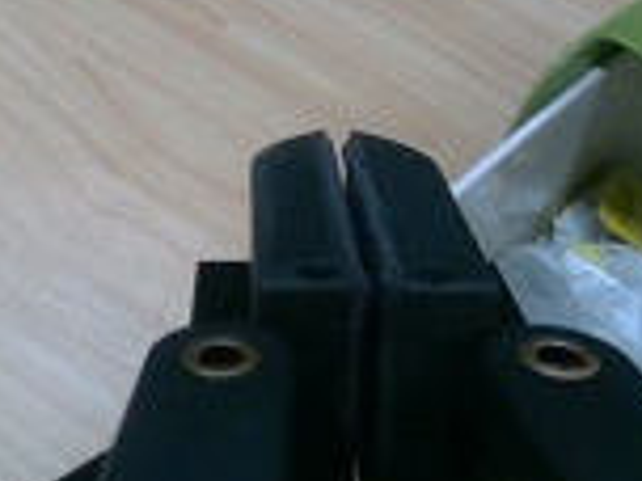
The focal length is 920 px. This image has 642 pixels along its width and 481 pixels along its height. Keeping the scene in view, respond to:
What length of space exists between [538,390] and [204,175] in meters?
0.252

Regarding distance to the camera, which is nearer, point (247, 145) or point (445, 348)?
point (445, 348)

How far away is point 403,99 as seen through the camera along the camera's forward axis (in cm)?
36.0

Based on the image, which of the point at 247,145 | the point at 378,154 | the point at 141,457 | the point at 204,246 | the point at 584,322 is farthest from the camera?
the point at 247,145

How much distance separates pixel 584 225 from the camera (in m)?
0.243

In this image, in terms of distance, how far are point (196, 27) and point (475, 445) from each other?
0.306m

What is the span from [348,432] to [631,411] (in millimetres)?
25

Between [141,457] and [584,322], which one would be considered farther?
[584,322]

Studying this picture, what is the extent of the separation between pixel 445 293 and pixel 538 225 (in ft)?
0.574

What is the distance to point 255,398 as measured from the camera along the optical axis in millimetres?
69

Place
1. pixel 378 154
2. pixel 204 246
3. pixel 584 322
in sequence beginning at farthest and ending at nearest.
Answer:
pixel 204 246 > pixel 584 322 > pixel 378 154

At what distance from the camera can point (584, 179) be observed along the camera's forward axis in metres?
0.255

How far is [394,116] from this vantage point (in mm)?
354

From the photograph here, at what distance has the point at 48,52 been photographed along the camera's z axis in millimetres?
336

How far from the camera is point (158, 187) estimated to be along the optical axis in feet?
1.006

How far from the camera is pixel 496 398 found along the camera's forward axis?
7.2 centimetres

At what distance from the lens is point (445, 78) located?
0.374 meters

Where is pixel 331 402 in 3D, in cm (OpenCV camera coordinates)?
(0.1, 1.4, 8.3)

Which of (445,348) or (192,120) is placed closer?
(445,348)

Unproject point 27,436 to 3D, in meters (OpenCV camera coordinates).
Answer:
(-0.079, 0.052, 0.244)

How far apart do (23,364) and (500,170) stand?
0.147 m

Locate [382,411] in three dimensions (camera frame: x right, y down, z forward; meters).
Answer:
(0.005, 0.015, 0.082)

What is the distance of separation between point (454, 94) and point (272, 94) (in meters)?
0.074
